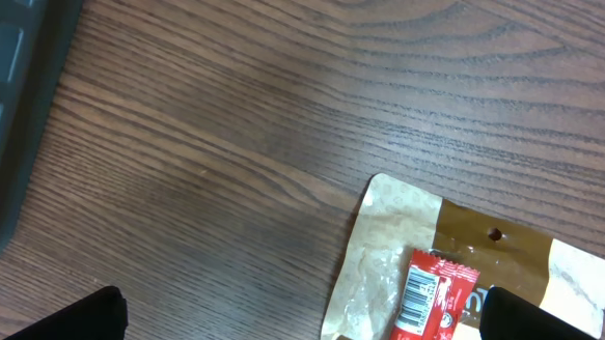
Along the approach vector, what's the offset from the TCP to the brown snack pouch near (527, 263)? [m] Around 0.081 m forward.
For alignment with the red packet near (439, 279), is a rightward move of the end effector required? yes
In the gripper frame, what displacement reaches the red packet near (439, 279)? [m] In the tool frame, the offset from the fingertips to the red packet near (439, 279) is 0.072 m right, 0.046 m down and 0.063 m forward.
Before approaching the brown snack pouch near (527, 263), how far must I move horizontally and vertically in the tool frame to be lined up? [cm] Move the gripper 13.0 cm right and 5.0 cm down.
